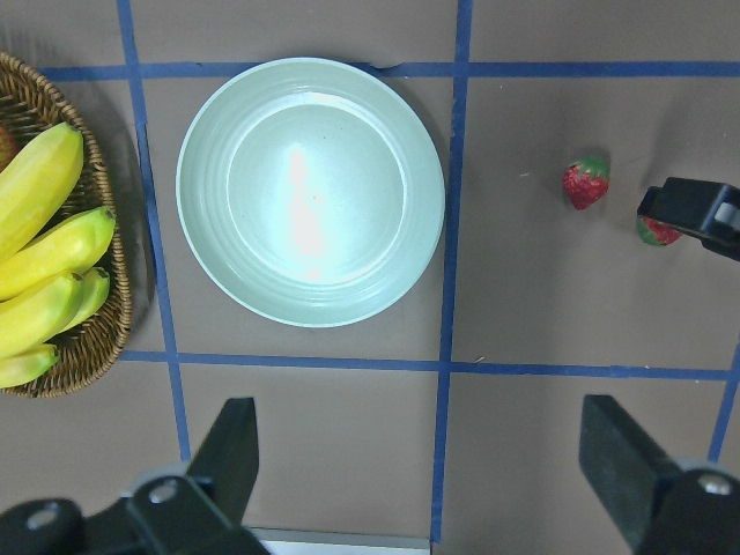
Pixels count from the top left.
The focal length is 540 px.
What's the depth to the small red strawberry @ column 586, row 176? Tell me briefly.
Depth: 373 millimetres.
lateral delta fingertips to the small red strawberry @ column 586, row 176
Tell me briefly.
It comes to 127 millimetres to the right.
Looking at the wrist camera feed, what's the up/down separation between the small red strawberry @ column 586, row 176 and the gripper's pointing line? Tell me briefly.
Looks like 61 millimetres up.
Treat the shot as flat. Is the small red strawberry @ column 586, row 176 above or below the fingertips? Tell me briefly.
In the shot, the small red strawberry @ column 586, row 176 is above the fingertips.
